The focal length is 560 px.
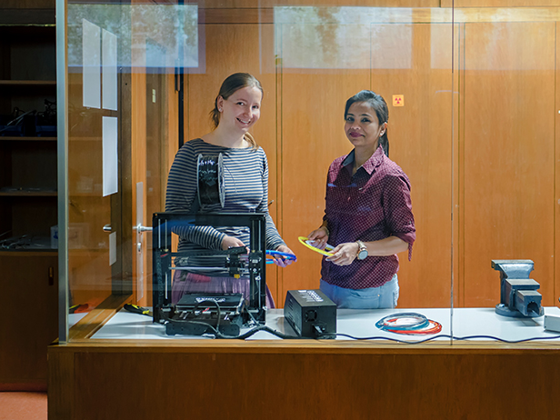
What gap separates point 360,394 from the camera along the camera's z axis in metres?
1.68

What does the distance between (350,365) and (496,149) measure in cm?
89

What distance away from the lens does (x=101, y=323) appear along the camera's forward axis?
189cm

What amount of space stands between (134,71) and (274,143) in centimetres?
54

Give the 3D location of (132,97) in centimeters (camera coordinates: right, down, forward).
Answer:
(-51, -39, 196)

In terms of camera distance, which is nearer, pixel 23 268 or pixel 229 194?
pixel 229 194

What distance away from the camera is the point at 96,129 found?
1938 millimetres

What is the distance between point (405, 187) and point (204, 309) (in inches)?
30.6

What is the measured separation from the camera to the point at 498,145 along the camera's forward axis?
1900mm

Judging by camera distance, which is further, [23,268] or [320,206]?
[23,268]

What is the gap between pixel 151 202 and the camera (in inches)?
75.9

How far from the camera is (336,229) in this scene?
190cm

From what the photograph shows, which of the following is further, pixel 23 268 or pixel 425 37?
pixel 23 268

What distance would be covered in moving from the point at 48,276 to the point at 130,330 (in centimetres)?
150

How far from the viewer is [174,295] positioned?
1.86m

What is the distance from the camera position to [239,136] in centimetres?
190

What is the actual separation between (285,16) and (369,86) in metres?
0.37

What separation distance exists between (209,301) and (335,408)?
1.72 feet

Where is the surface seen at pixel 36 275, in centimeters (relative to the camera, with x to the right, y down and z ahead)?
(-133, 36, 313)

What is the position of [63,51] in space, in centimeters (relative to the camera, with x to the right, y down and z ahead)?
(-68, -50, 177)

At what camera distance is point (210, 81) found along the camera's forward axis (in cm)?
189
